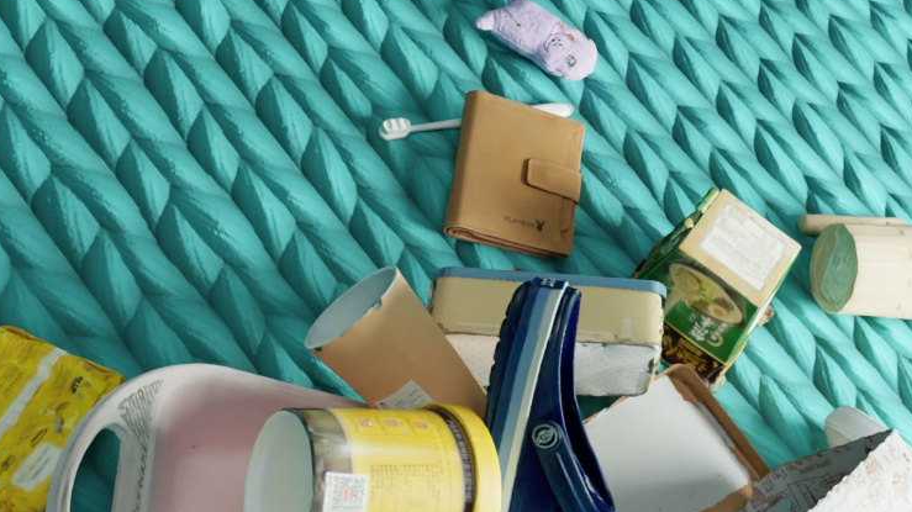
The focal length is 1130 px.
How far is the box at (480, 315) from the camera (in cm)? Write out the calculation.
Edges: (428, 307), (663, 324)
Physical size: about 17.1 cm
Size in pixels = sqrt((663 - 428)^2 + (324 - 307)^2) = 236 px
Distance = focal length * physical size / size in pixels = 1130 * 17.1 / 236 = 81.9 cm
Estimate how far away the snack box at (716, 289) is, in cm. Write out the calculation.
Edges: (767, 219), (665, 360)
Physical size: about 13.8 cm
Size in pixels = sqrt((767 - 665)^2 + (360 - 219)^2) = 174 px
Distance = focal length * physical size / size in pixels = 1130 * 13.8 / 174 = 89.6 cm
